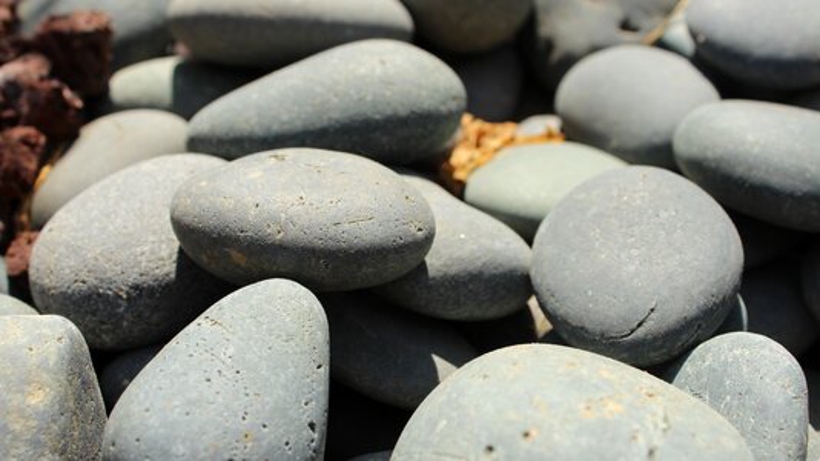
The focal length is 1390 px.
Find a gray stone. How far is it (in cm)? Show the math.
Pixel: (340, 105)
Edges: (192, 123), (462, 92)
Size in the image = √((462 - 192)² + (123 - 92)²) = 272 px
Real size ≈ 8.0 cm
Depth = focal length × real size / size in the image = 1390 × 8.0 / 272 = 40.9 cm
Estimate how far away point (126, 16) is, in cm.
48.1
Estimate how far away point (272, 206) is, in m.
0.354
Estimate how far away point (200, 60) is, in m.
0.464
